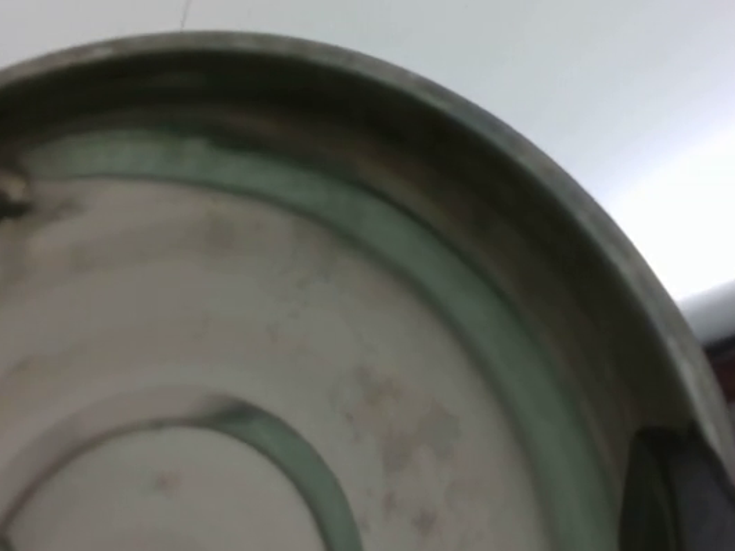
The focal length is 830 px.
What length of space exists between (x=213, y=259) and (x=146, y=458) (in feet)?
0.148

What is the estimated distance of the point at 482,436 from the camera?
0.161 meters

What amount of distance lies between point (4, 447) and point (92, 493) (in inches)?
0.85

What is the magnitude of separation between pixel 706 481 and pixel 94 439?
0.134 m

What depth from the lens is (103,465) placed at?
0.598ft

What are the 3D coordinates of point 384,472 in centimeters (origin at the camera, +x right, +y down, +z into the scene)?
(0.3, 4.0, 16.9)

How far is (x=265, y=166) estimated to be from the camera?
171mm

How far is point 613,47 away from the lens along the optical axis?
463 millimetres

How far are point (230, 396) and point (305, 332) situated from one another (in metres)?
0.022

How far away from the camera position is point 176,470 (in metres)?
0.178

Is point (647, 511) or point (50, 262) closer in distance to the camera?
point (647, 511)

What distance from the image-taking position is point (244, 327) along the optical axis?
0.179 metres

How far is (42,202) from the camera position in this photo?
17.7cm

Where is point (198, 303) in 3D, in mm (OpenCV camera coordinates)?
(-36, 6, 181)

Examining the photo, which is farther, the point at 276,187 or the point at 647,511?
the point at 276,187

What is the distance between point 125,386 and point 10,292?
0.104ft

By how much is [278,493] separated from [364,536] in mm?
20

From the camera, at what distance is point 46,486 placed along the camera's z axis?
18.2 cm

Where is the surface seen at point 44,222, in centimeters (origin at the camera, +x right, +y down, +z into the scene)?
(-6.8, -1.1, 17.9)

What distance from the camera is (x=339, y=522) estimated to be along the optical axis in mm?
172
